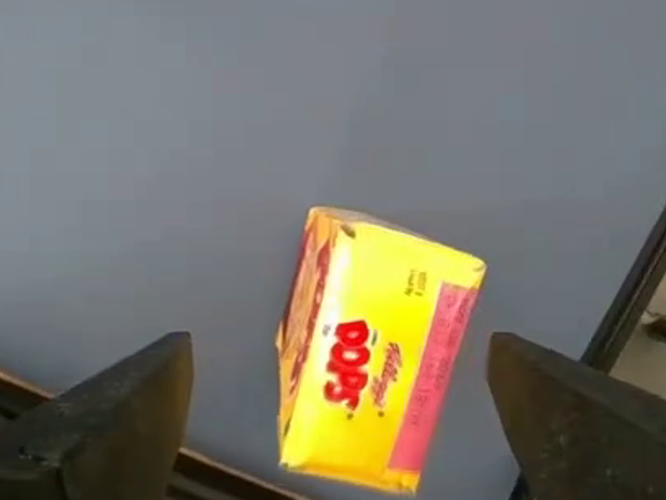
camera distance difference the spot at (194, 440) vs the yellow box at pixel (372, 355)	13 cm
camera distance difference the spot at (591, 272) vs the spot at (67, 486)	23 cm
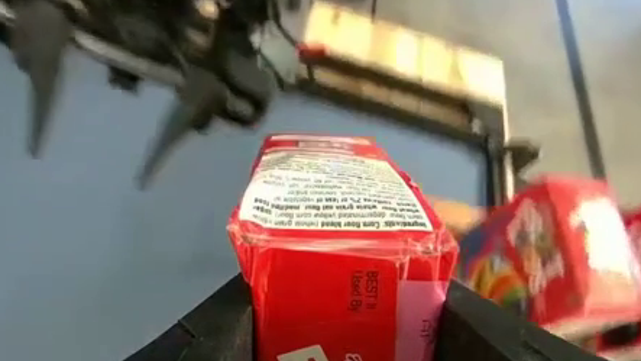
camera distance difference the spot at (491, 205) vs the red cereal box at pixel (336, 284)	52 cm
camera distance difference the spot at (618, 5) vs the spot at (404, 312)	279 cm
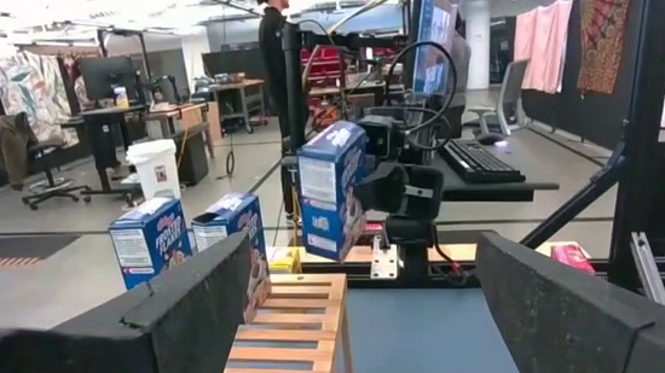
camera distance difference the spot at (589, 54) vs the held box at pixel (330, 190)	409 cm
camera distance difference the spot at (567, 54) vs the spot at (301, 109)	369 cm
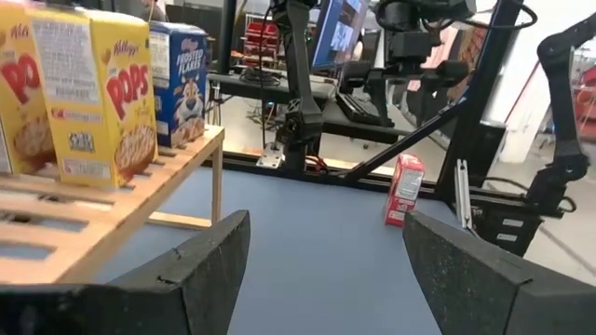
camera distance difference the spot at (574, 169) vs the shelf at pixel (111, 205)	40 cm
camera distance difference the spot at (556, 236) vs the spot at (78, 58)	223 cm
